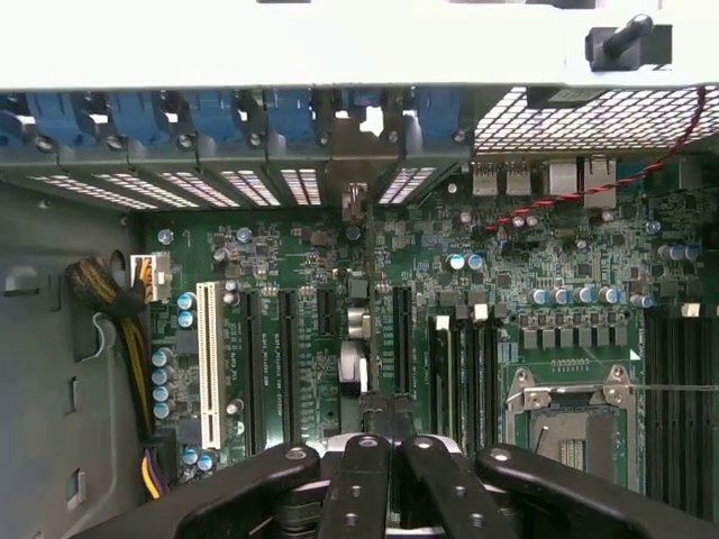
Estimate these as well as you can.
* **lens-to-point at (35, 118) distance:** 11.5 cm.
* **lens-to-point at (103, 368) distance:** 20.3 cm.
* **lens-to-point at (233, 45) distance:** 8.8 cm.
